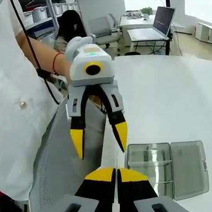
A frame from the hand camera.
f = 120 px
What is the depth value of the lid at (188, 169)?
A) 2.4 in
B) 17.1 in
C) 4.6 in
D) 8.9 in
D)

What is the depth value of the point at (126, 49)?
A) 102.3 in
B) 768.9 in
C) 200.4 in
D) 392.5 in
A)

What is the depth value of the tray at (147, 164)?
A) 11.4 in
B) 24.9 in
A)

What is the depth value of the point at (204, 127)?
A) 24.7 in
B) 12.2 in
B)

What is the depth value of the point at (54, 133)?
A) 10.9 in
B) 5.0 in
A)

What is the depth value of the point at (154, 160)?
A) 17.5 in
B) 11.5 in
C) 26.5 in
B)

